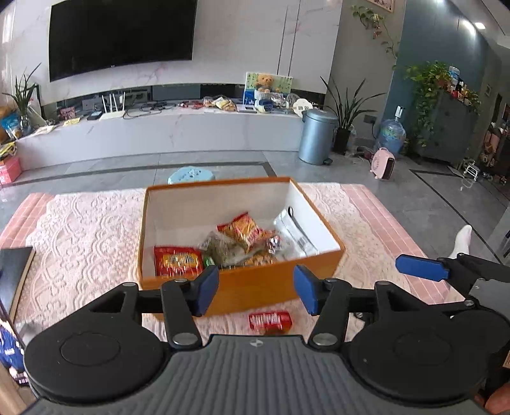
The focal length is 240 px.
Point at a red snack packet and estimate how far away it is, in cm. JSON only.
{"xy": [271, 321], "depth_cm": 34.8}
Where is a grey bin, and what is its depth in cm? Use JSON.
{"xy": [321, 123], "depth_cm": 161.1}
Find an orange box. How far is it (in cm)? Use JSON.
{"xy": [181, 214], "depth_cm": 47.4}
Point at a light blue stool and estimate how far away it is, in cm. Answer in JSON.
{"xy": [188, 173], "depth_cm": 119.7}
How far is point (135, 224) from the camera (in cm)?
49.6
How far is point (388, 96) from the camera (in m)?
2.043
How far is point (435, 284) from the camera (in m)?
0.447
